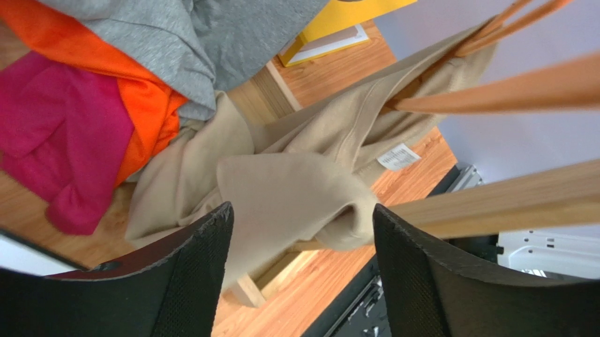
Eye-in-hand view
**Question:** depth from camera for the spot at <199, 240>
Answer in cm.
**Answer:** Around 10.2 centimeters.

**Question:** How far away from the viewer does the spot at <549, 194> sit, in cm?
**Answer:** Somewhere near 17.4 centimeters.

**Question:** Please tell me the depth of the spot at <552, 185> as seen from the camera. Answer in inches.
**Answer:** The camera is 7.1 inches from the spot at <552, 185>.

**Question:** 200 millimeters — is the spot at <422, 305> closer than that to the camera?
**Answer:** yes

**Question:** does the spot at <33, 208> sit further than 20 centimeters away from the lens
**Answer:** yes

